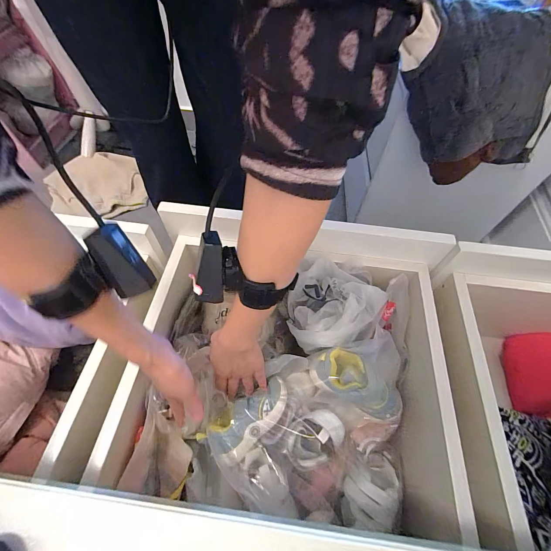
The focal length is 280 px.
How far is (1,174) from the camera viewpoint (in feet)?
0.630

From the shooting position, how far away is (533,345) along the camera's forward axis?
0.614m

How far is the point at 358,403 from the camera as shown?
0.408m

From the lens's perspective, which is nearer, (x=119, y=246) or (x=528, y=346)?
(x=119, y=246)

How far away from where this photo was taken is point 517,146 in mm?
508

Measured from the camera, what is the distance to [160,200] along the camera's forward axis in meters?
0.471

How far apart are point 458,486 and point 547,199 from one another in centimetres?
79.2

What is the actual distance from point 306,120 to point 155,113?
13.76 inches

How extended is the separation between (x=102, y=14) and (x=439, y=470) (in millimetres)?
698

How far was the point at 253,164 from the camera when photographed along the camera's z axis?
8.02 inches

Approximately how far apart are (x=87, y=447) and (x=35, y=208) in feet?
0.970

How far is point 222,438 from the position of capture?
0.390m

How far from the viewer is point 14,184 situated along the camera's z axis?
0.201 m

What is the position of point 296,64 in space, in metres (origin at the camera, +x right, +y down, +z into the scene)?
(0.010, -0.102, 0.136)

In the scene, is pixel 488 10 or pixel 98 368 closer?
pixel 98 368

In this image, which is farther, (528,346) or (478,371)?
(528,346)

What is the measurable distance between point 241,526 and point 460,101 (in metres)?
0.673

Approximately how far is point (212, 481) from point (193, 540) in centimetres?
12.1

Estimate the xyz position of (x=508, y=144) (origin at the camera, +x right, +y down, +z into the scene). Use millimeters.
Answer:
(425, -240, 512)

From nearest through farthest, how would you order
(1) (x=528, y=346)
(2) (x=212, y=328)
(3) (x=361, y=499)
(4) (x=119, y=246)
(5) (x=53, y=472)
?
(4) (x=119, y=246)
(5) (x=53, y=472)
(3) (x=361, y=499)
(2) (x=212, y=328)
(1) (x=528, y=346)

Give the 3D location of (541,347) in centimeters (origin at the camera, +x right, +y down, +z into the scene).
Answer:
(57.3, 15.5, 60.5)

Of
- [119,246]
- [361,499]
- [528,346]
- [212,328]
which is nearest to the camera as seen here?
[119,246]

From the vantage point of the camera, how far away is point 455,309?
18.09 inches
